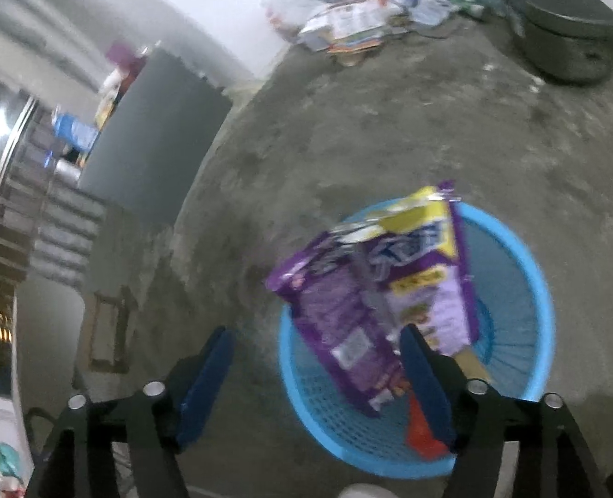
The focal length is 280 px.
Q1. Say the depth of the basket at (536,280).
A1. The camera is 16.5 centimeters from the basket at (536,280).

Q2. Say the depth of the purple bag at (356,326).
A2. The camera is 24.6 centimeters from the purple bag at (356,326).

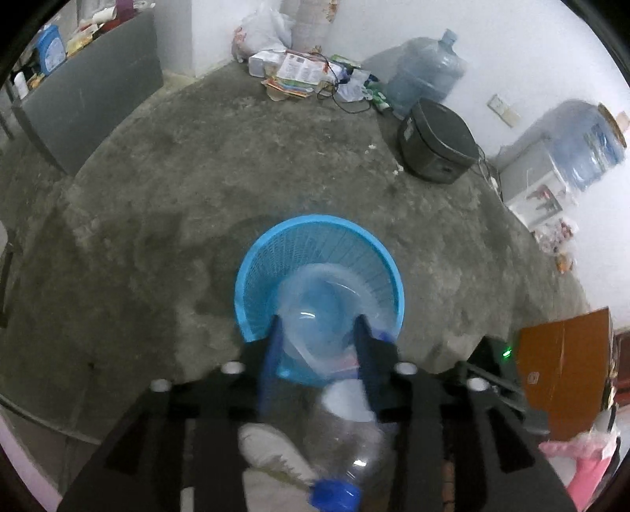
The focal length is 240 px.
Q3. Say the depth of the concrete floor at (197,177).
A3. The camera is 57.6 centimeters from the concrete floor at (197,177).

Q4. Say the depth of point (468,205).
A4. The camera is 78.9 centimeters from point (468,205).

